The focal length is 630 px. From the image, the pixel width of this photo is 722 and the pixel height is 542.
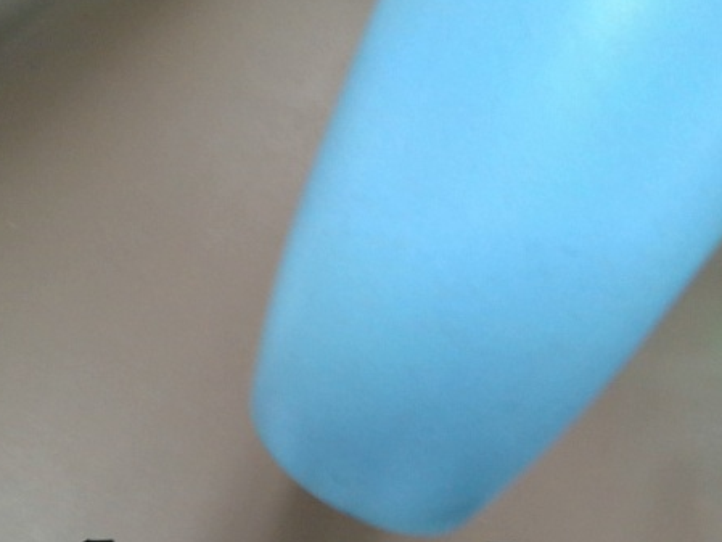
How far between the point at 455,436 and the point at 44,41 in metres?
0.566

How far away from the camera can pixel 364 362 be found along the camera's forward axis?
0.206 metres

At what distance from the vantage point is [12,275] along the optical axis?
0.484 meters

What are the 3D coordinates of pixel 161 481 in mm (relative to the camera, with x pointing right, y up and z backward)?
(-152, -160, -458)

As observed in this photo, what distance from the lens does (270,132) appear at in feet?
2.078

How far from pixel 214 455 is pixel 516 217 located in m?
0.379

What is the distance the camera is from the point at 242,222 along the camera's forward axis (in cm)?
57.8

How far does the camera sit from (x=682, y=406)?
2.235ft

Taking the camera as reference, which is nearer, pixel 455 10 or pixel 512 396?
pixel 455 10

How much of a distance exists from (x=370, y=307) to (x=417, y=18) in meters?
0.085

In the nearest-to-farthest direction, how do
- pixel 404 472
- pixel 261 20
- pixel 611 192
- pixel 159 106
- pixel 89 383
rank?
pixel 611 192 → pixel 404 472 → pixel 89 383 → pixel 159 106 → pixel 261 20

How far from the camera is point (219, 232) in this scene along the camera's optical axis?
1.857 ft

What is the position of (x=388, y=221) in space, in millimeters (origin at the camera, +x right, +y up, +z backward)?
(8, 15, -190)

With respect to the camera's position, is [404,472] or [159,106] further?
[159,106]

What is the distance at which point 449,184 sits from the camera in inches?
7.07

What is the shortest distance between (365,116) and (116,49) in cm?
50.9

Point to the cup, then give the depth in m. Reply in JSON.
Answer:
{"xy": [529, 216], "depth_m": 0.175}

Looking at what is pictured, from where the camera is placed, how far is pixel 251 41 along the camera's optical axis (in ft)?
2.219
